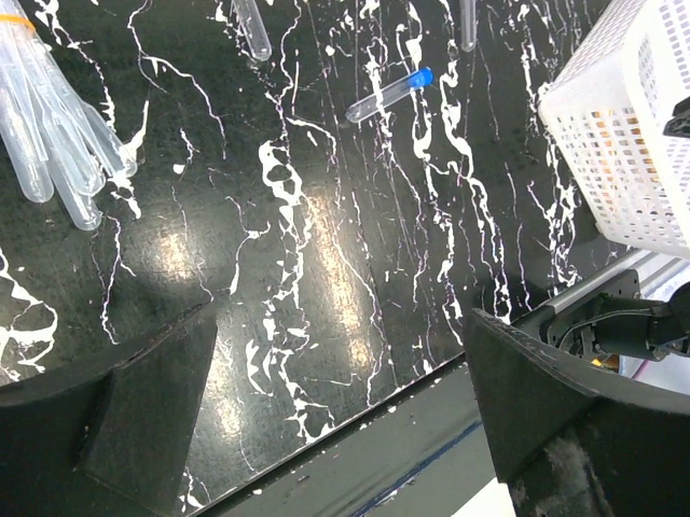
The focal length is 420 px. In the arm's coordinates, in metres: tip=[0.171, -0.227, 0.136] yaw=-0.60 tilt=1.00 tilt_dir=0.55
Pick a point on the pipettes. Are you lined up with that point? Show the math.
Pipettes: pixel (59, 129)
Going straight down, the gripper lands at: (229, 294)
Gap right in the picture ≈ -0.087 m
Gap up in the picture ≈ 0.080 m
Picture right, in the arm's axes = (cos(yaw), sin(yaw)) = (cos(-0.60), sin(-0.60)) = (0.825, -0.565)
Picture up, in the arm's axes = (-sin(yaw), cos(yaw)) = (0.565, 0.825)
Move = gap right * picture right + gap up * picture up = -0.087 * (0.825, -0.565) + 0.080 * (0.565, 0.825) = (-0.027, 0.115) m
Goal = tip + move = (0.171, -0.227) + (-0.027, 0.115) = (0.144, -0.112) m
Distance to move = sqrt((-0.027)^2 + 0.115^2) = 0.118 m
Lined up (within 0.02 m)? 0.118 >= 0.02, so no
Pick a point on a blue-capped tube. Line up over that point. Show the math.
Blue-capped tube: pixel (388, 95)
Going straight down, the gripper lands at: (229, 294)
Gap right in the picture ≈ 0.117 m
Gap up in the picture ≈ 0.148 m
Picture right, in the arm's axes = (cos(yaw), sin(yaw)) = (cos(-0.60), sin(-0.60)) = (0.825, -0.565)
Picture up, in the arm's axes = (-sin(yaw), cos(yaw)) = (0.565, 0.825)
Move = gap right * picture right + gap up * picture up = 0.117 * (0.825, -0.565) + 0.148 * (0.565, 0.825) = (0.180, 0.056) m
Goal = tip + move = (0.171, -0.227) + (0.180, 0.056) = (0.351, -0.171) m
Distance to move = sqrt(0.180^2 + 0.056^2) = 0.189 m
Lined up before the move (within 0.02 m)? 0.189 >= 0.02, so no
